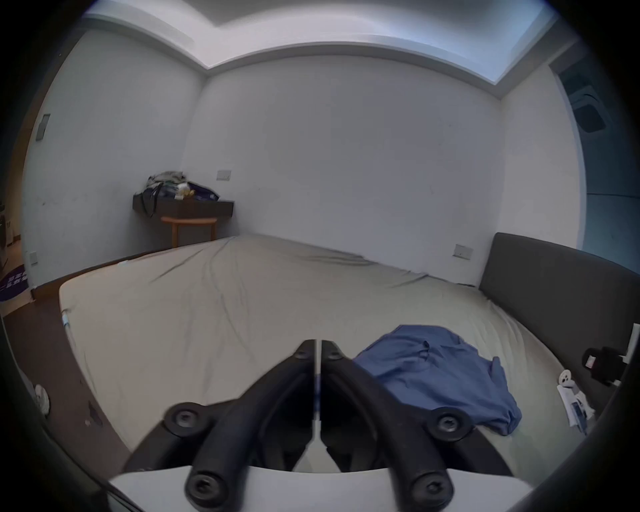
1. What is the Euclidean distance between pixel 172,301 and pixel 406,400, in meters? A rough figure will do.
about 0.65 m
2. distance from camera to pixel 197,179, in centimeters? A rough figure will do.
about 168 cm
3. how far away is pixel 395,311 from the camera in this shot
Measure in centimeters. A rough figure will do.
about 68 cm
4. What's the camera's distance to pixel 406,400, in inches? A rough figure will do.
about 11 in
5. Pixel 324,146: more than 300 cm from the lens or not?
nope
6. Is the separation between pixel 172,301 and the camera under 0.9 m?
yep
